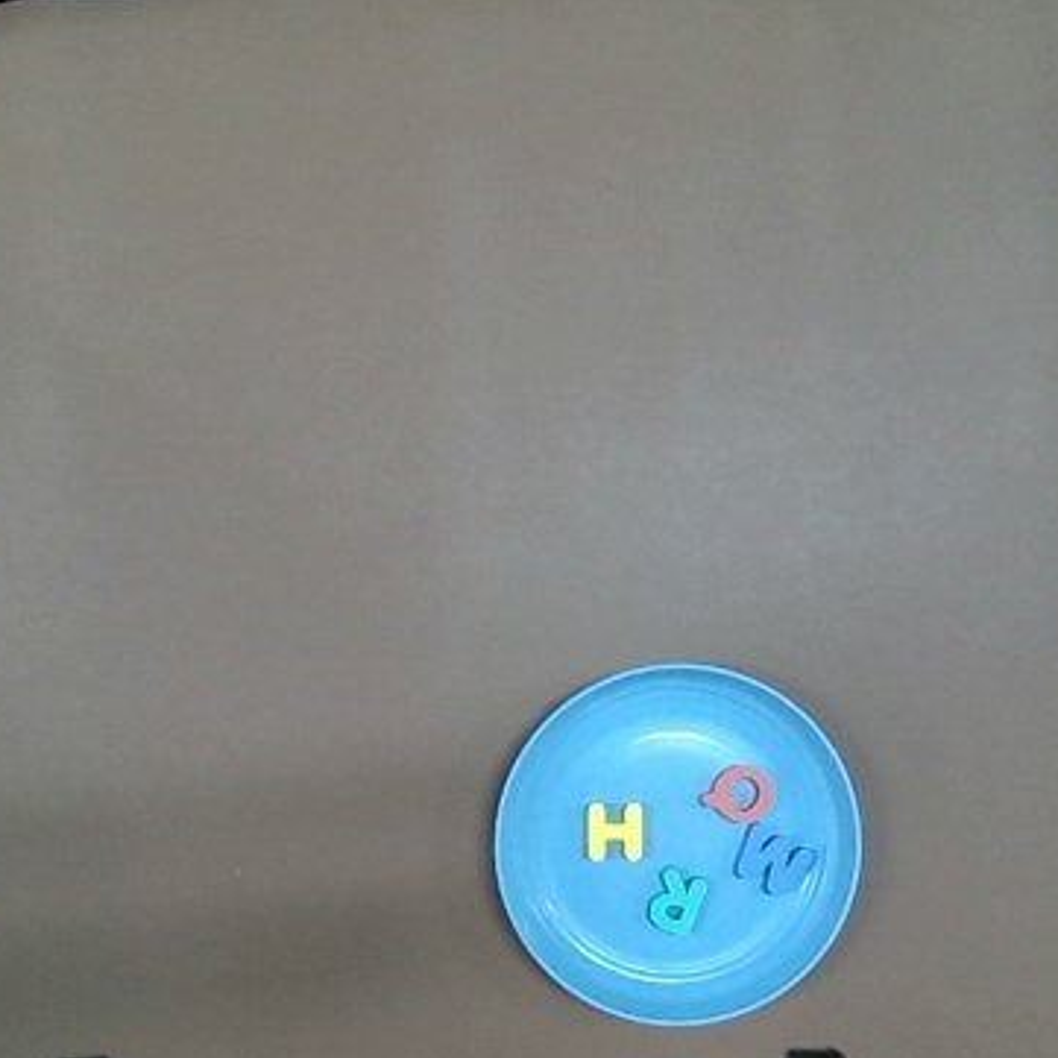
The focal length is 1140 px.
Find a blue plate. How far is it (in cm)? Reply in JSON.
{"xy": [611, 959], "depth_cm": 62.8}
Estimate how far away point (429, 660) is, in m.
0.63
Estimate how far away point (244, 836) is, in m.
0.64
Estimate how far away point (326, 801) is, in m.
0.64
